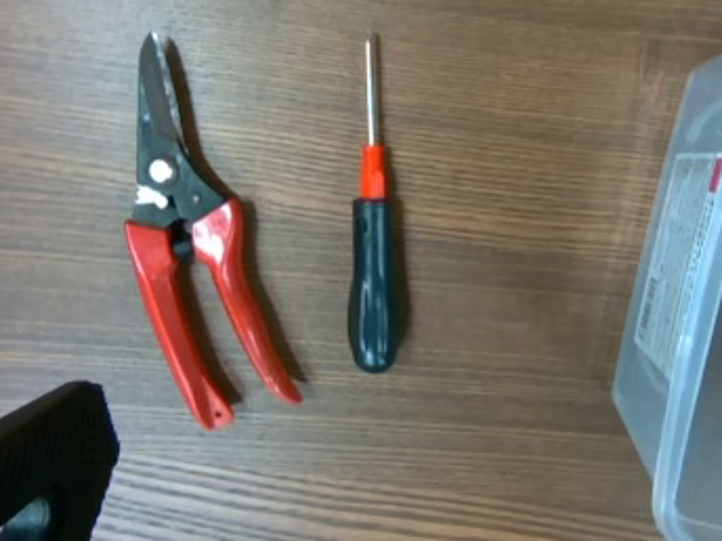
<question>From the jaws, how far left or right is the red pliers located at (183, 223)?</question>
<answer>Laterally, the red pliers located at (183, 223) lies away from the gripper tips by 0.11 m to the left.</answer>
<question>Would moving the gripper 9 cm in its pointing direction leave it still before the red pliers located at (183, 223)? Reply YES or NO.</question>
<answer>YES.</answer>
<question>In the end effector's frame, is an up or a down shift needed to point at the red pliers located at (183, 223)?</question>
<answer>For pointing at the red pliers located at (183, 223), the required vertical shift in gripper coordinates is down.</answer>
